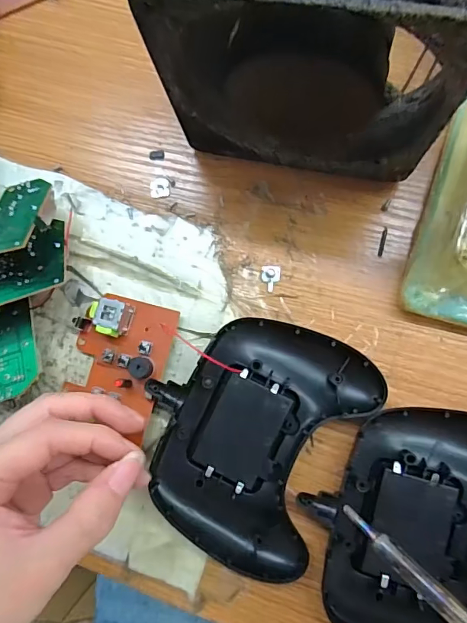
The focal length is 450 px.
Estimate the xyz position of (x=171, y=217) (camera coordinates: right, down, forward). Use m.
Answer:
(-0.037, -0.055, 0.261)

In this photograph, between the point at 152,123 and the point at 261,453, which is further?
the point at 152,123

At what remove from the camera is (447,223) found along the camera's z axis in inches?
8.44

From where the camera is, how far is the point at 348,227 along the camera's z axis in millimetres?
254

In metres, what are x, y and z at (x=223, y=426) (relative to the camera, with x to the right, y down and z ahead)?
(-0.006, 0.060, 0.235)

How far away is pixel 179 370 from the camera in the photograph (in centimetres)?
25.3

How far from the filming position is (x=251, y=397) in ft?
0.772

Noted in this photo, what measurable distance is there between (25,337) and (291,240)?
15.9 centimetres

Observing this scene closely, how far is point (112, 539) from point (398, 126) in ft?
0.858

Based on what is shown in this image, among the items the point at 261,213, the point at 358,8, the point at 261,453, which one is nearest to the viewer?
the point at 358,8

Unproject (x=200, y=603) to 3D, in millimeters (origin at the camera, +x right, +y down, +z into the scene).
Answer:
(-18, 158, 242)

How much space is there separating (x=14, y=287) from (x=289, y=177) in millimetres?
164

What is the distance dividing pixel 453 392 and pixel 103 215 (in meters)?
0.217

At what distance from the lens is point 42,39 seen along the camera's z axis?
285mm

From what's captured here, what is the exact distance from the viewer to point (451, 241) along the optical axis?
8.37 inches

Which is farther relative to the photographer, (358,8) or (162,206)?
(162,206)

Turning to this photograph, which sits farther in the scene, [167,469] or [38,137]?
[38,137]

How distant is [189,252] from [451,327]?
0.478 feet

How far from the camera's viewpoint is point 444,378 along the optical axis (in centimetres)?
24.4

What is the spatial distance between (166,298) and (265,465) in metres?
0.105

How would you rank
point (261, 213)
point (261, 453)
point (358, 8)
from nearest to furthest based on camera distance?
point (358, 8)
point (261, 453)
point (261, 213)

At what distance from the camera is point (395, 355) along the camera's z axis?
0.246 m

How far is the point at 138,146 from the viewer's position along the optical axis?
0.269m
